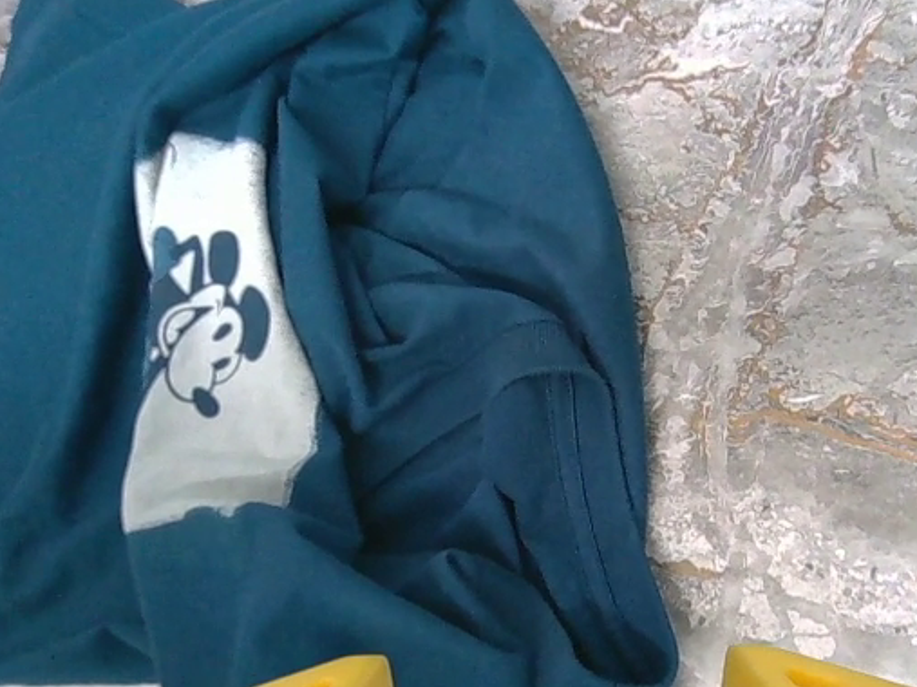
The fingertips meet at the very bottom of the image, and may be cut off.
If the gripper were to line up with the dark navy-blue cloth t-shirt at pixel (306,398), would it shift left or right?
left

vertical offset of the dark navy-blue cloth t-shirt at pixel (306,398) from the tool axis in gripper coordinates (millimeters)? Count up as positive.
-39

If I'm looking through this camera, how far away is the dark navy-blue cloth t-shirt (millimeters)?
275

